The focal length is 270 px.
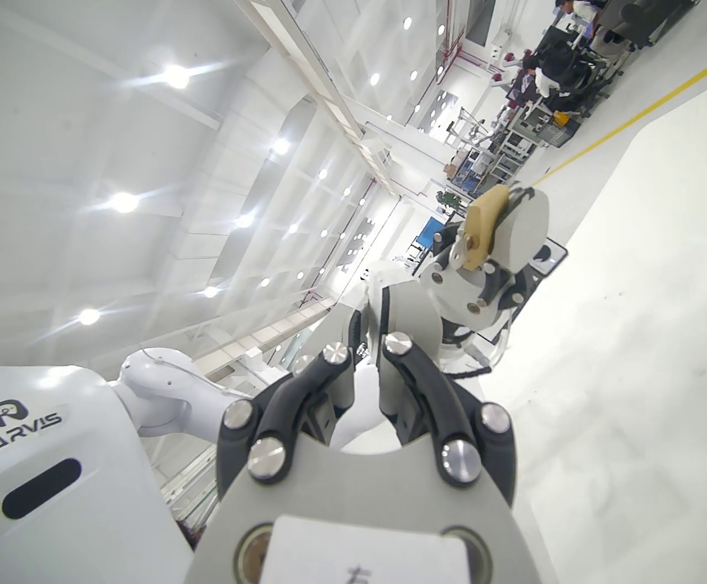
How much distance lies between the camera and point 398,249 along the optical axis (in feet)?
22.44

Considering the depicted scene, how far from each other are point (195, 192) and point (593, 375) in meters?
4.19

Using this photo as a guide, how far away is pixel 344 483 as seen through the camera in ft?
0.20

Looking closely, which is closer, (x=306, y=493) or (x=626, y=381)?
(x=306, y=493)

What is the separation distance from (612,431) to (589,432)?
1.11 inches

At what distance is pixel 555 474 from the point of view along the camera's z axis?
0.26 meters

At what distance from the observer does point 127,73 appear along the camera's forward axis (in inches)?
87.16

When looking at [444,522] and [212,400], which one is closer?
[444,522]

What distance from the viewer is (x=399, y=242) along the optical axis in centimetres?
684.0

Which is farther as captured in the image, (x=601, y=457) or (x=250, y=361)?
(x=250, y=361)

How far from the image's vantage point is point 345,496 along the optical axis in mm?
60

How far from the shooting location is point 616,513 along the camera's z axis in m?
0.18

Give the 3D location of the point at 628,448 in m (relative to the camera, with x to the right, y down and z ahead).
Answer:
(0.230, 0.147, 0.199)

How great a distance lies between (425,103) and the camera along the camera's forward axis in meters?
6.53

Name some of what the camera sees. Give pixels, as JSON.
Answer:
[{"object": "padlock", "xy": [485, 224]}, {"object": "small silver key", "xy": [458, 253]}]

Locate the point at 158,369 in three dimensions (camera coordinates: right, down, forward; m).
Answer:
(-0.348, 0.164, 0.438)

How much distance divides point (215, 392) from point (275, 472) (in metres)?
0.50

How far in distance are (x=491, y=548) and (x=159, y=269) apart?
4738mm
